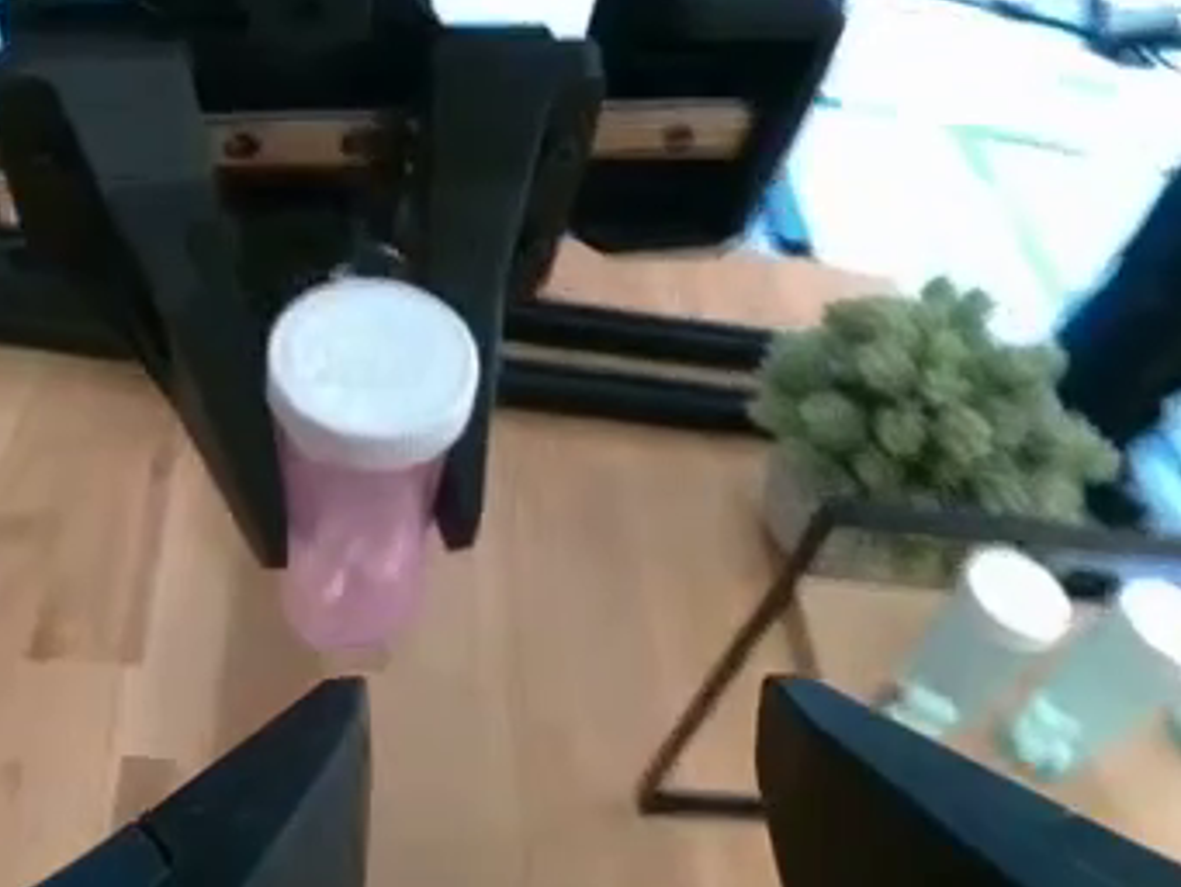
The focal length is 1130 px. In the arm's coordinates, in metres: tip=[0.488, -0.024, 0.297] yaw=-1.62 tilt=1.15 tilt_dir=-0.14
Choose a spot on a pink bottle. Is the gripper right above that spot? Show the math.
Pink bottle: pixel (372, 351)
Going straight down, the gripper lands: below the image
Error right in the image: about -0.025 m
Error up in the image: about 0.049 m
Image right, in the arm's axes = (cos(yaw), sin(yaw)) = (cos(-1.62), sin(-1.62)) = (-0.049, -0.999)
Image up, in the arm's axes = (-sin(yaw), cos(yaw)) = (0.999, -0.049)
Move = error right * image right + error up * image up = -0.025 * (-0.049, -0.999) + 0.049 * (0.999, -0.049) = (0.050, 0.023) m
Goal = tip + move = (0.488, -0.024) + (0.050, 0.023) = (0.538, -0.001) m
Length of the move = sqrt(0.050^2 + 0.023^2) = 0.055 m
Lined up (within 0.02 m)? 0.055 >= 0.02, so no
